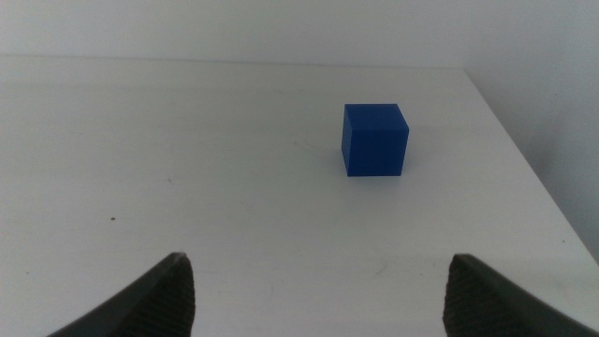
Q: Please check if the blue cube at pixel 374,139's width goes beyond 20 cm. Yes or no?
A: no
